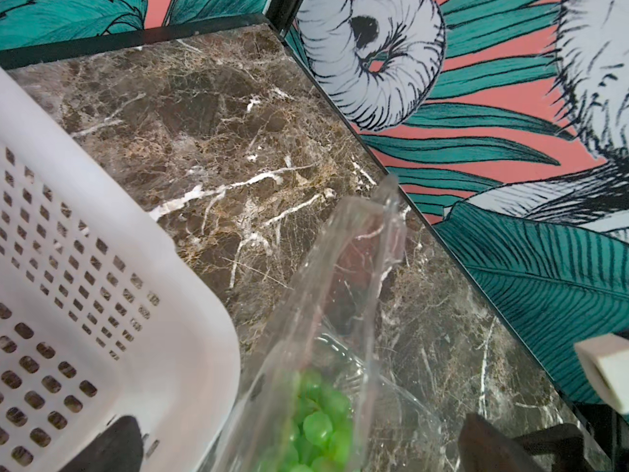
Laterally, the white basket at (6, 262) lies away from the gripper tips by 16.6 centimeters left.
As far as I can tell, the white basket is 18.6 centimeters from the camera.
